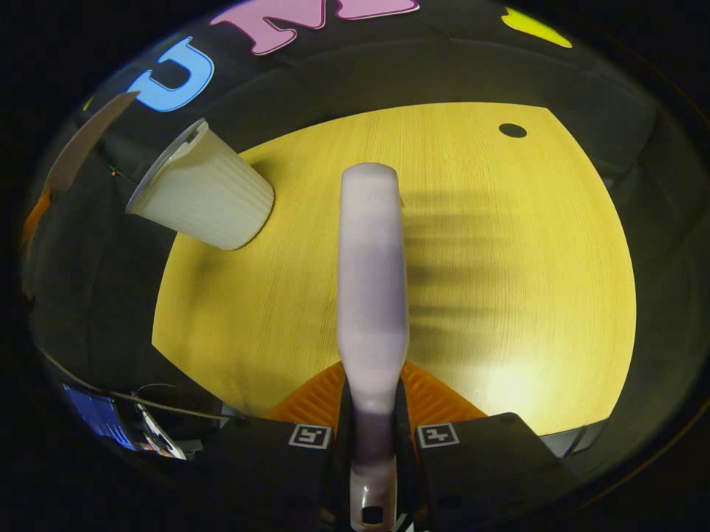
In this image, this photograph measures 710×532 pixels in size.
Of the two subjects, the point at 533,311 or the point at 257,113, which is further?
the point at 257,113

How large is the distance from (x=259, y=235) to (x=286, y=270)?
11.5cm

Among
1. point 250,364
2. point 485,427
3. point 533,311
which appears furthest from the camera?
point 250,364

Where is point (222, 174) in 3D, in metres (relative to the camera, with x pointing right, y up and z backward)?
(-0.205, 0.159, -0.296)

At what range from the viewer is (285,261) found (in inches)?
13.93

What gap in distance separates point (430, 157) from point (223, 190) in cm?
32.6

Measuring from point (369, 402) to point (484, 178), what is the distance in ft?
1.07

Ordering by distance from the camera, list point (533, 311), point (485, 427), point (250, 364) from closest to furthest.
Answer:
point (485, 427)
point (533, 311)
point (250, 364)

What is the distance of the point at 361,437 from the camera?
0.09 meters

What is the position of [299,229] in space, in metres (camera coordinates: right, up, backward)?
(-0.088, 0.066, -0.367)

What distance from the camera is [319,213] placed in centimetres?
36.3

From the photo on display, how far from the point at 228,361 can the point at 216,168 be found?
1.174 ft

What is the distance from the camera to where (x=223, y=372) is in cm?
33.7

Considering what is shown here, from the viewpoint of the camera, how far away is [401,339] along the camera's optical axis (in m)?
0.09

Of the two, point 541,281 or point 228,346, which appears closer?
point 541,281

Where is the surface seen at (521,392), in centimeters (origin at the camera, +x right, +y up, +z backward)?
(18.0, -15.6, -17.2)

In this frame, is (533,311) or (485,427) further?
(533,311)

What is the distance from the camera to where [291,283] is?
33.6 cm

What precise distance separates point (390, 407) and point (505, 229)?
0.842 ft

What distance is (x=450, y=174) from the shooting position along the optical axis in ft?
0.97

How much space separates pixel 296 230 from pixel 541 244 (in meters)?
0.35

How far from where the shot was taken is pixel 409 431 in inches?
2.64

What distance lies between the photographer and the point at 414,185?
1.018ft
